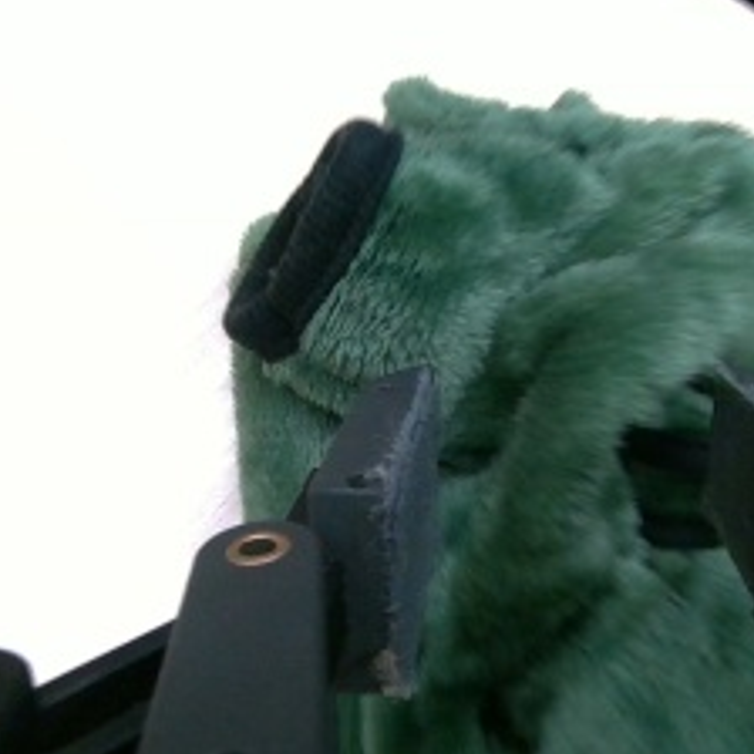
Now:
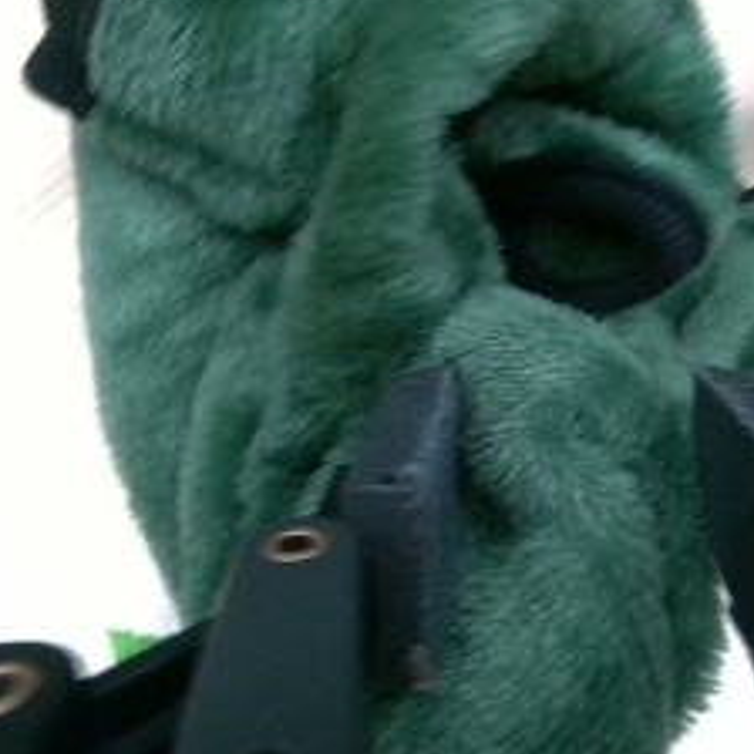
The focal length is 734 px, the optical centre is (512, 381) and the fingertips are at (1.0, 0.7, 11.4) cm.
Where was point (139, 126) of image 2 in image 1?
[332, 376]
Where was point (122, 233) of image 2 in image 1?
[293, 457]
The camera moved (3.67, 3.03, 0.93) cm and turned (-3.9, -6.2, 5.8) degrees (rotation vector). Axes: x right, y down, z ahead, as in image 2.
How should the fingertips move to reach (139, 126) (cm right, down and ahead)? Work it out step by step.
Match in image 1: (332, 376)
Lens distortion: small
Without the rotation = (332, 376) rotated by (3.9, 6.2, -5.8) degrees = (412, 341)
Shift in x = 412 - 139 = 273 px
Pixels from centre = 412 - 512 = -100 px
Depth = (focal length · move right - pixels from centre · move ahead) / shift = (734 · 3.67 - (-100) · 0.93) / 273 = (2693.78 - (-93)) / 273 = 2786.78 / 273 = 10.2 cm
Right of the camera = (x - centre x) · depth / focal length = (139 - 512) · 10.2 / 734 = -5.2 cm
Down from the camera = (y - centre y) · depth / focal length = (126 - 381) · 10.2 / 734 = -3.5 cm
From the fingertips = (right, down, depth) - fingertips = (-5.2, -3.5, 10.2) - (1.0, 0.7, 11.4) = (-6.2, -4.2, -1.2) cm
Would the fingertips close on that exact spot? no
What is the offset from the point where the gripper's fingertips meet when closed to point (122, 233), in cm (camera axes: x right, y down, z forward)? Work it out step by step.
Match in image 1: (293, 457)
Lens distortion: small
Without the rotation = (293, 457) rotated by (3.9, 6.2, -5.8) degrees = (384, 423)
Shift in x = 384 - 122 = 262 px
Pixels from centre = 384 - 512 = -128 px
Depth = (focal length · move right - pixels from centre · move ahead) / shift = (734 · 3.67 - (-128) · 0.93) / 262 = (2693.78 - (-119.04)) / 262 = 2812.82 / 262 = 10.7 cm
Right of the camera = (x - centre x) · depth / focal length = (122 - 512) · 10.7 / 734 = -5.7 cm
Down from the camera = (y - centre y) · depth / focal length = (233 - 381) · 10.7 / 734 = -2.2 cm
From the fingertips = (right, down, depth) - fingertips = (-5.7, -2.2, 10.7) - (1.0, 0.7, 11.4) = (-6.7, -2.9, -0.7) cm
Would the fingertips close on that exact spot? no
